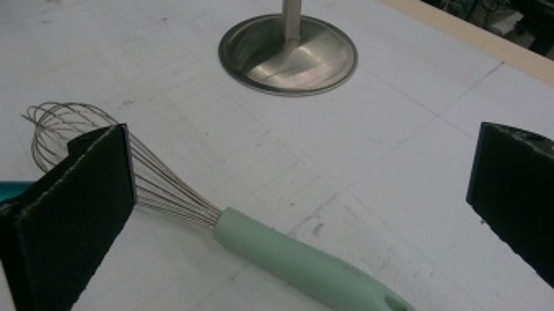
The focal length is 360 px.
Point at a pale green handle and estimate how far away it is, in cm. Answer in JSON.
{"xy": [318, 272], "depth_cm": 19.7}
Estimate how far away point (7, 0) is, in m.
0.444
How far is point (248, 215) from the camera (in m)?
0.222
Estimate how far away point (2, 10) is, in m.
0.427
